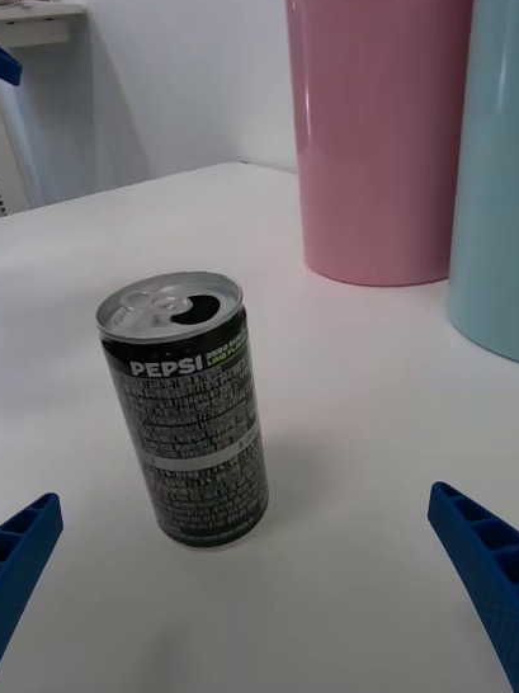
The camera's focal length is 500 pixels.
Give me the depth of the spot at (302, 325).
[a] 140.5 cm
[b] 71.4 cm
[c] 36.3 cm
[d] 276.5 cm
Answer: [c] 36.3 cm
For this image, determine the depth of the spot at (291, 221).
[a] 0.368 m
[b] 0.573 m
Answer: [b] 0.573 m
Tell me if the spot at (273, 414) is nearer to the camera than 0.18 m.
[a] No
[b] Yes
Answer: [a] No
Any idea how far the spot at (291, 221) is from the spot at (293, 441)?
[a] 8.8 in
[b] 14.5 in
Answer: [b] 14.5 in
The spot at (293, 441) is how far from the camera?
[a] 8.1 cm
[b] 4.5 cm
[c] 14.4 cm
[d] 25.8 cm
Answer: [d] 25.8 cm
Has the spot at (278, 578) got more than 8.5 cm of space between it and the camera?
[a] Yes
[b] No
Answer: [a] Yes
